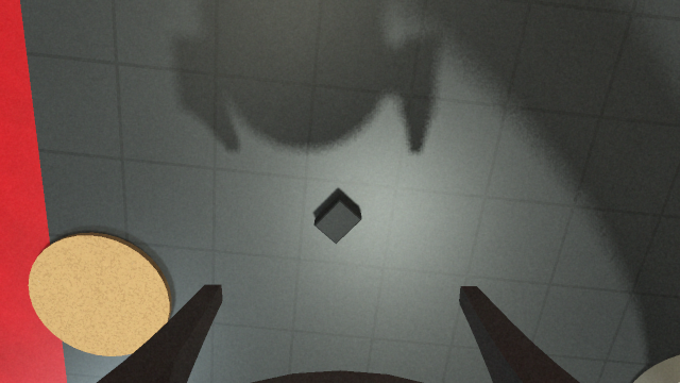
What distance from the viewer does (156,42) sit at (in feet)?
0.720

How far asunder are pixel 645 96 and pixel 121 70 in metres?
0.275

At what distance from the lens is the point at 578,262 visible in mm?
258

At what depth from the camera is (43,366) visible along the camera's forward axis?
0.287 meters

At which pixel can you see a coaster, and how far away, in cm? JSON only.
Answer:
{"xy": [99, 294], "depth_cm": 26.3}

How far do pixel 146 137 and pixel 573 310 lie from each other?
27.4 cm

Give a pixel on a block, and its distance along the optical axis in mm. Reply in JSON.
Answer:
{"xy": [338, 219], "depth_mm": 239}

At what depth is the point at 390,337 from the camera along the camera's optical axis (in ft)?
0.908

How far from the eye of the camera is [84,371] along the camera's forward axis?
287 millimetres

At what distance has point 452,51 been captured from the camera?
0.220 meters

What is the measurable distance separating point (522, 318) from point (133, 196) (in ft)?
0.811

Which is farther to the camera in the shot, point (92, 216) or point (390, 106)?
point (92, 216)

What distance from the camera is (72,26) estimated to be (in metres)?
0.217

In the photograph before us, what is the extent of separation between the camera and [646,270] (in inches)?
10.22

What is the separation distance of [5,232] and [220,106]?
0.503 ft

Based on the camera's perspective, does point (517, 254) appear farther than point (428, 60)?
Yes

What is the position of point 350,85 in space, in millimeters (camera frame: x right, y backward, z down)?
(5, -226, -55)

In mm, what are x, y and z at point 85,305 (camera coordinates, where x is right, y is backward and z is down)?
(-157, -266, 71)
